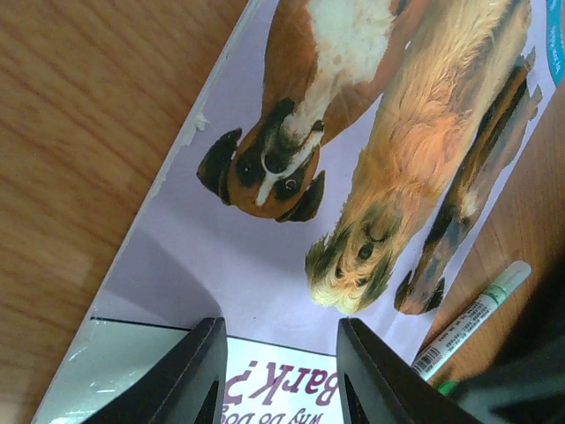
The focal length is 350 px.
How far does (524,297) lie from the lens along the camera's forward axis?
24.2 centimetres

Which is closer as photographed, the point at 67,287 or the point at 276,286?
the point at 67,287

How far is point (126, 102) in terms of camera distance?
0.192 ft

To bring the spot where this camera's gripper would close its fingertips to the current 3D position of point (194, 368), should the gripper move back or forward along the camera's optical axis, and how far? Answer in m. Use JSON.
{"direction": "back", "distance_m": 0.030}

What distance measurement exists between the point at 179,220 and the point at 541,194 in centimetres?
20.5

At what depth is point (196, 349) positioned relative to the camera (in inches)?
2.88

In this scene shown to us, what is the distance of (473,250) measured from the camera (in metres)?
0.160

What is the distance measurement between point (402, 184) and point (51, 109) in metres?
0.088

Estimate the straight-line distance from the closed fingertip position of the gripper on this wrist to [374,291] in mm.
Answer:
40

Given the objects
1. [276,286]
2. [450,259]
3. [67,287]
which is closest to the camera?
[67,287]

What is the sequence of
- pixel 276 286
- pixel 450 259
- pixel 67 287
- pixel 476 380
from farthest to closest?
pixel 450 259, pixel 476 380, pixel 276 286, pixel 67 287

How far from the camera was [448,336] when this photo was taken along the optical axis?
18.5 centimetres

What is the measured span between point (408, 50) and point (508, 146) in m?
0.083

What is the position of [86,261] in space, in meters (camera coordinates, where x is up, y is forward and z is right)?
(-0.009, 0.065, -0.037)

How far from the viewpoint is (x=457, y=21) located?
0.090 metres

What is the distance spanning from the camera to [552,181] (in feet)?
0.627

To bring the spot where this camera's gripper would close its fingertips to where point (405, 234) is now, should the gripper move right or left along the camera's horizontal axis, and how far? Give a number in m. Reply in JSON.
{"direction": "right", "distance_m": 0.042}

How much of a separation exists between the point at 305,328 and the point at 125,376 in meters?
0.051

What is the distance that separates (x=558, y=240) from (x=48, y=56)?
29.8 cm

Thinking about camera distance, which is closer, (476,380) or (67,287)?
(67,287)

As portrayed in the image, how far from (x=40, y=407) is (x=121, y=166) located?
53 mm

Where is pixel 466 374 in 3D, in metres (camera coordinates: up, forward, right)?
(-0.108, 0.230, 0.126)

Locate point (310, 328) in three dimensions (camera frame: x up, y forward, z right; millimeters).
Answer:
(-35, 106, 10)

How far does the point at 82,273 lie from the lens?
0.066 m

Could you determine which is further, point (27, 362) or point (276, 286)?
point (276, 286)

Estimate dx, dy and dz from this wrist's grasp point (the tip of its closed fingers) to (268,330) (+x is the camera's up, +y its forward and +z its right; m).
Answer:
(0.002, 0.000, -0.004)

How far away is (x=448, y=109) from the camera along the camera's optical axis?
102mm
